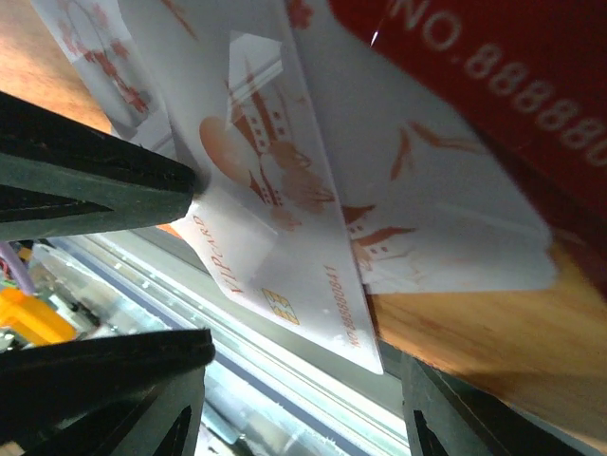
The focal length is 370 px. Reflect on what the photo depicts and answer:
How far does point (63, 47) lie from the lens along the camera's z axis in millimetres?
67

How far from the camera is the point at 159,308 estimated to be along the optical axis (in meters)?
0.21

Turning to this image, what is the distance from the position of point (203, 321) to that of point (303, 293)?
103 millimetres

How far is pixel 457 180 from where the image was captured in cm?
3.9

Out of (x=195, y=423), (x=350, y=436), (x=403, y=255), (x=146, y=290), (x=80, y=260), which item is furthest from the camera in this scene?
(x=80, y=260)

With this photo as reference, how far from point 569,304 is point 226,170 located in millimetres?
52

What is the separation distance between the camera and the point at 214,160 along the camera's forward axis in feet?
0.21

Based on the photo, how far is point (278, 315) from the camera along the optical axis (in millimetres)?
101

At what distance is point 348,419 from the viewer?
13.3 centimetres

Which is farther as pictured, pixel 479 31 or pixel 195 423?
pixel 195 423

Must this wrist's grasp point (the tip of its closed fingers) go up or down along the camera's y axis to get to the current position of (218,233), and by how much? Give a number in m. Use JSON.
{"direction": "up", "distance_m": 0.032}

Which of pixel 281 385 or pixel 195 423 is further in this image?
pixel 281 385

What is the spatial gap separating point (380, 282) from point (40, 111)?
57mm

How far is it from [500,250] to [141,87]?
0.06 m

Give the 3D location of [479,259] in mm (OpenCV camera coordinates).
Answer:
(22, 4, 45)

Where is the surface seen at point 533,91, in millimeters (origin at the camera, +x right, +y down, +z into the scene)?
(19, -11, 29)

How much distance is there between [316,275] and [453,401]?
33mm

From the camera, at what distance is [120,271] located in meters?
0.21

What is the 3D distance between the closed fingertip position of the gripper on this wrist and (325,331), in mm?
12

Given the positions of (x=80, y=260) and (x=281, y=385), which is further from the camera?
(x=80, y=260)

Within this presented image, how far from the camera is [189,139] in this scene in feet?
0.21

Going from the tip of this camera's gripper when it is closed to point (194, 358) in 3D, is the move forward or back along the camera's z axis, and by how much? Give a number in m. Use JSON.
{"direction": "back", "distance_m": 0.037}

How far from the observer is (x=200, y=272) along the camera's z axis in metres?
0.15

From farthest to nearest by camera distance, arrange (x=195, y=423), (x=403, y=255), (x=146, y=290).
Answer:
(x=146, y=290) > (x=195, y=423) > (x=403, y=255)

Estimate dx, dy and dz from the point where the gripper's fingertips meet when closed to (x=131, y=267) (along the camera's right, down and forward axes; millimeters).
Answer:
(-86, -13, 92)

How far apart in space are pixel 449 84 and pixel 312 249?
0.127 ft

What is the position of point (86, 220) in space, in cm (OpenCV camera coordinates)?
(-4.2, -0.1, 7.2)
